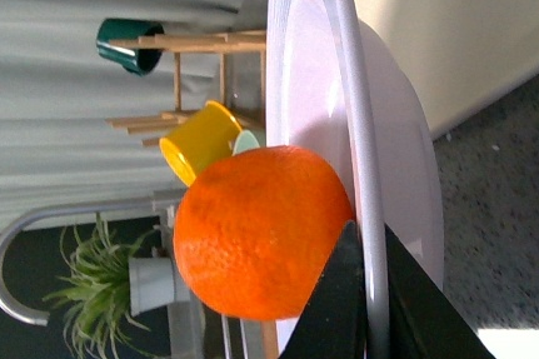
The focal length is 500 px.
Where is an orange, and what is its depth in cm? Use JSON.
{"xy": [264, 214], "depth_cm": 14.5}
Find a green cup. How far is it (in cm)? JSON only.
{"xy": [139, 61], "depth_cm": 66.3}
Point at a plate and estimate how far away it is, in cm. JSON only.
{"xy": [373, 130], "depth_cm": 8.4}
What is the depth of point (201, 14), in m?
0.685
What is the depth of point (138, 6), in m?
0.649
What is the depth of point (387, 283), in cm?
8.0
